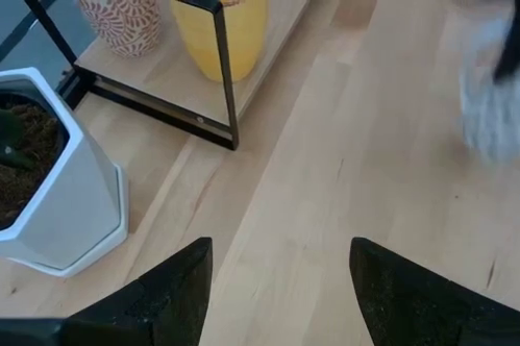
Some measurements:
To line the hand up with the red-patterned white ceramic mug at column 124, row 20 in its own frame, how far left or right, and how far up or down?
It's 0.132 metres left and 0.100 metres up in the gripper's frame.
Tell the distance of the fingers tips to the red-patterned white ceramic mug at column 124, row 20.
Estimated at 0.314 metres.
